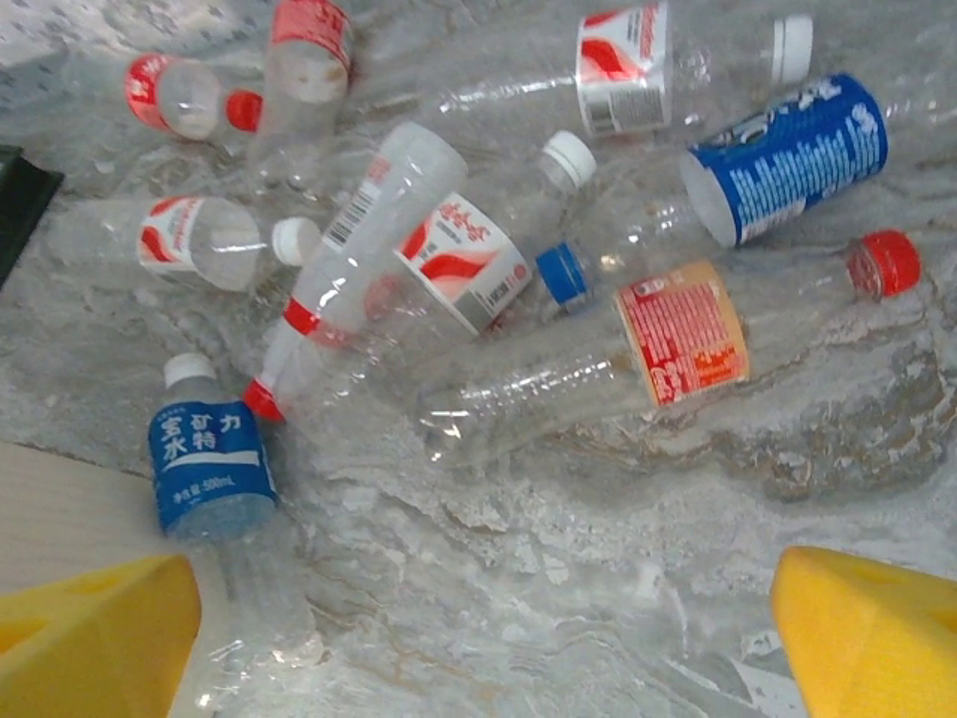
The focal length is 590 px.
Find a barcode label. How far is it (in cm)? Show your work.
Pixel: (350, 217)
Edges: (330, 244), (374, 185)
Size in pixels = sqrt((374 - 330)**2 + (244 - 185)**2) = 74 px
Actual size ~ 4.4 cm
Distance = focal length * actual size / size in pixels = 590 * 4.4 / 74 = 35.1 cm
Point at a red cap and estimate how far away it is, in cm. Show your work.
Pixel: (244, 105)
Edges: (238, 128), (247, 92)
Size in pixels = sqrt((247 - 238)**2 + (128 - 92)**2) = 37 px
Actual size ~ 2.8 cm
Distance = focal length * actual size / size in pixels = 590 * 2.8 / 37 = 44.6 cm
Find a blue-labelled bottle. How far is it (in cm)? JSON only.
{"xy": [214, 486], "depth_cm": 32.0}
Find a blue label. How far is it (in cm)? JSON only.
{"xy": [207, 449], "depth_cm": 33.1}
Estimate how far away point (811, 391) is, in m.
0.29
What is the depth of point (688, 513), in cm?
28.9
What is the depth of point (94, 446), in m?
0.44
